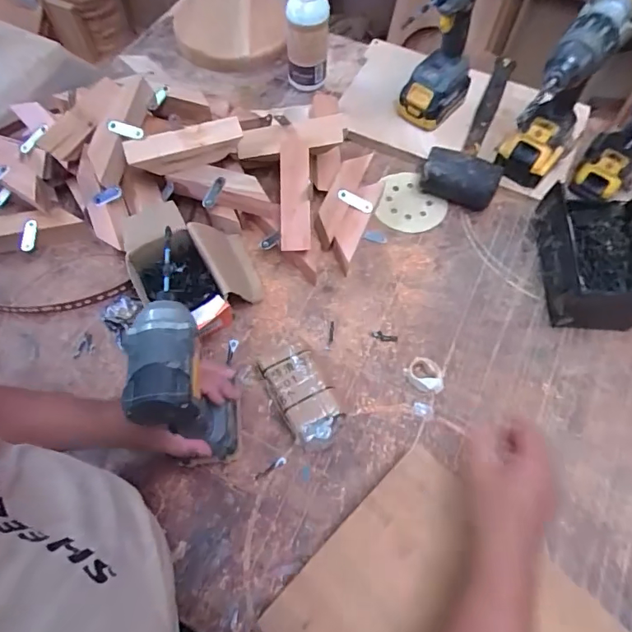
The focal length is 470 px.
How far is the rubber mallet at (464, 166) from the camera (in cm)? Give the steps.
Opposite edges: (503, 57), (449, 202)
Physical size ≈ 26.3 cm
Size in the image = sqrt((503 - 449)^2 + (202 - 57)^2) = 155 px
Depth = focal length * physical size / size in the image = 470 * 26.3 / 155 = 79.7 cm
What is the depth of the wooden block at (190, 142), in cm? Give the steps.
Opposite edges: (126, 162), (243, 134)
Physical size ≈ 17.2 cm
Size in the image = sqrt((243 - 126)^2 + (162 - 134)^2) = 120 px
Depth = focal length * physical size / size in the image = 470 * 17.2 / 120 = 67.4 cm
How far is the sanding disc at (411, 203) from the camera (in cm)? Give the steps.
Opposite edges: (375, 208), (448, 208)
Physical size ≈ 11.8 cm
Size in the image = 448 - 375 = 73 px
Depth = focal length * physical size / size in the image = 470 * 11.8 / 73 = 76.0 cm
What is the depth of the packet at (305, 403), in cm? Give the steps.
Opposite edges: (277, 351), (329, 442)
Physical size ≈ 13.3 cm
Size in the image = sqrt((329 - 277)^2 + (442 - 351)^2) = 105 px
Depth = focal length * physical size / size in the image = 470 * 13.3 / 105 = 59.5 cm
